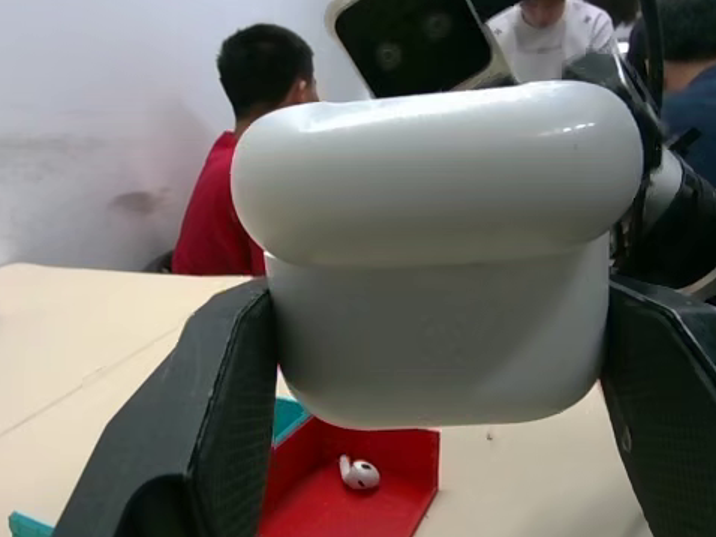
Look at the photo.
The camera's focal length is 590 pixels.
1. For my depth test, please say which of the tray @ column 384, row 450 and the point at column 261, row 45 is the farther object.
point at column 261, row 45
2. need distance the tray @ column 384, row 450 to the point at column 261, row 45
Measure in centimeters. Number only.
87.7
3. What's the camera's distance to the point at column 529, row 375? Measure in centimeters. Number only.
9.0
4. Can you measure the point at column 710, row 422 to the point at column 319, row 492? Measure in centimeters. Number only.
31.2
